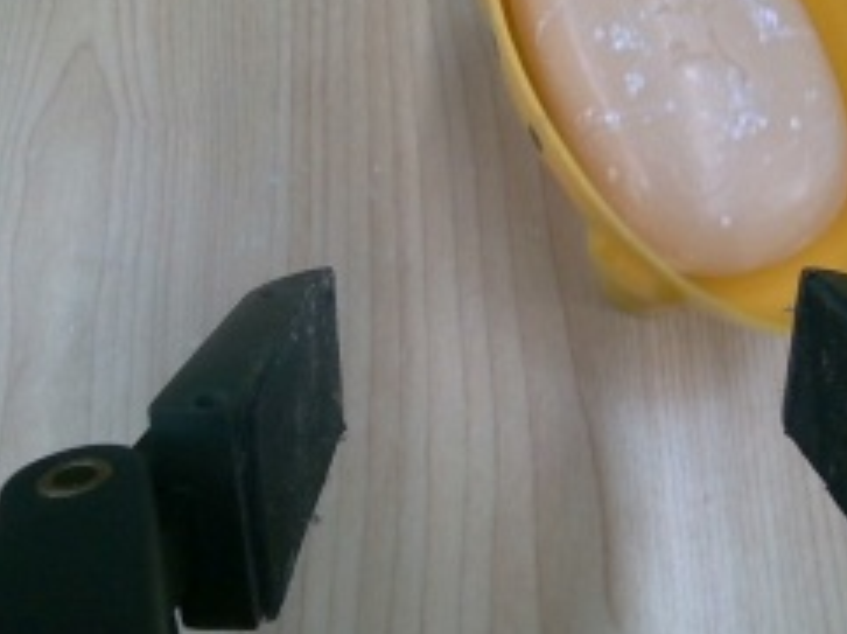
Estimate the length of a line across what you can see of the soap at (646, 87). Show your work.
Physical size ~ 5.5 cm
Opposite edges: (561, 130), (802, 9)
Size in the image = sqrt((802 - 561)**2 + (130 - 9)**2) = 270 px
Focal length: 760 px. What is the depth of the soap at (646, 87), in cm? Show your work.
Depth = focal length * physical size / size in the image = 760 * 5.5 / 270 = 15.5 cm
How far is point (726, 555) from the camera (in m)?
0.17
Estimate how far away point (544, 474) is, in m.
0.17
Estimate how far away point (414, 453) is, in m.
0.17
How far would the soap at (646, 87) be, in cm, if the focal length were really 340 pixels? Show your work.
Depth = focal length * physical size / size in the image = 340 * 5.5 / 270 = 6.9 cm
